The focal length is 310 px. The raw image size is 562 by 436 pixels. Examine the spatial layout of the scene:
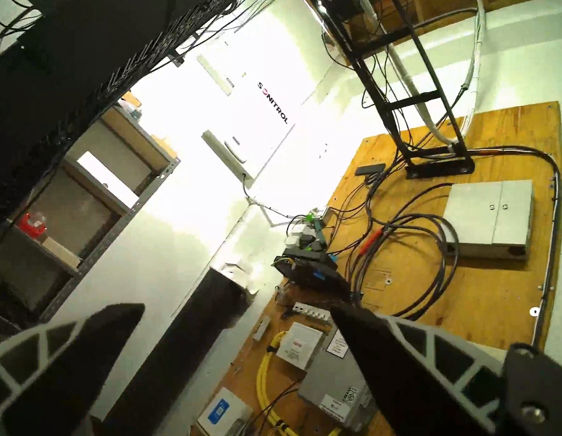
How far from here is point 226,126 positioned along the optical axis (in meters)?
2.00

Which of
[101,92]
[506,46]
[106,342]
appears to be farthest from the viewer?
[506,46]

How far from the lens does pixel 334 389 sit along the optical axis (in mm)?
963

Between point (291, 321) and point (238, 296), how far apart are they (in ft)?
1.49

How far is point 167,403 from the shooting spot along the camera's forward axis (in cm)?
149.2

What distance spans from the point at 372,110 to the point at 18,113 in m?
2.51

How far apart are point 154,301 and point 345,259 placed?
114.4cm

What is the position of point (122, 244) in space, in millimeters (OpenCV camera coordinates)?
(-898, 150, 1612)

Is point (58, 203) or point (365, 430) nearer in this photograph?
point (365, 430)

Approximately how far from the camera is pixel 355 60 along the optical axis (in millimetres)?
1349

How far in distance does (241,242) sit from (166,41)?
1544 mm

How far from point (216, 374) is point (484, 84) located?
231.8 cm

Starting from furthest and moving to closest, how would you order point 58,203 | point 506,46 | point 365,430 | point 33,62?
point 506,46 → point 58,203 → point 365,430 → point 33,62

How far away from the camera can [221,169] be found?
2055 millimetres

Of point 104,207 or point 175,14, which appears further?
point 104,207

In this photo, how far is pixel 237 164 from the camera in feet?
6.79

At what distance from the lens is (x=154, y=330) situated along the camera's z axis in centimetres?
172.6

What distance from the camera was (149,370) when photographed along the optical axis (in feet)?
4.94

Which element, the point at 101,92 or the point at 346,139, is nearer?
the point at 101,92

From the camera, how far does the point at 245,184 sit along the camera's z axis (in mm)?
2166

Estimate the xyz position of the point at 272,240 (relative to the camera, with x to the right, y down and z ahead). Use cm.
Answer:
(-4.7, 15.6, 211.1)

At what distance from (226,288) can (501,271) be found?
51.48 inches

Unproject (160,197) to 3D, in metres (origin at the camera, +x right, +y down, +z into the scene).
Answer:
(-0.723, -0.130, 1.767)
